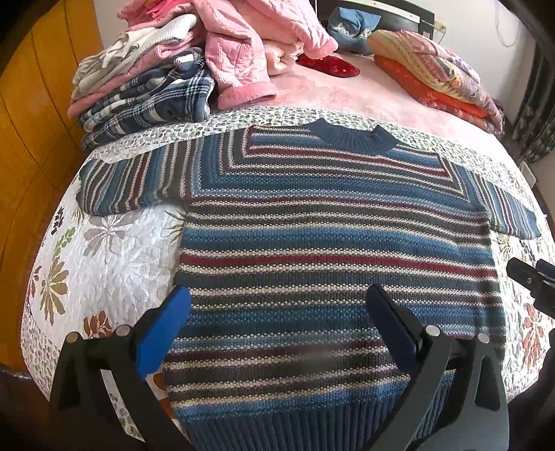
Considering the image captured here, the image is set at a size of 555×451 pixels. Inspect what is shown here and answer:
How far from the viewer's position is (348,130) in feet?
1.249

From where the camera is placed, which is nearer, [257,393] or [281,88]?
[257,393]

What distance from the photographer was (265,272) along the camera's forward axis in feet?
0.761

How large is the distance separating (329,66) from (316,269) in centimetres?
77.7

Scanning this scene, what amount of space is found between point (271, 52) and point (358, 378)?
0.731m

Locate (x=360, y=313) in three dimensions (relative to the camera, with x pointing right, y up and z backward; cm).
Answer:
(8.8, -9.3, -20.5)

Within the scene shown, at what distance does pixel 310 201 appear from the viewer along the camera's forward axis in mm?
287

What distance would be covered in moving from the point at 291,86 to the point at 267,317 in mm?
614

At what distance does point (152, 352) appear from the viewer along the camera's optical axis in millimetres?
64

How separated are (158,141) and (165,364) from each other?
0.426 meters

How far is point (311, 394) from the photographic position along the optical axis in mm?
159

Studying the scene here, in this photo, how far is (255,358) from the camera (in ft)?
0.597

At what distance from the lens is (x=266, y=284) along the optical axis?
22.5 centimetres

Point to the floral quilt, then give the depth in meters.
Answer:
[104, 264], 0.239 meters

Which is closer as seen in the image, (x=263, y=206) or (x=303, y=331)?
(x=303, y=331)

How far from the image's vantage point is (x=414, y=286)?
218 millimetres

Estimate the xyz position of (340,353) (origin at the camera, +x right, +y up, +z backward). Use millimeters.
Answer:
(63, -129, -183)

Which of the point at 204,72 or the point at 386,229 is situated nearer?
the point at 386,229
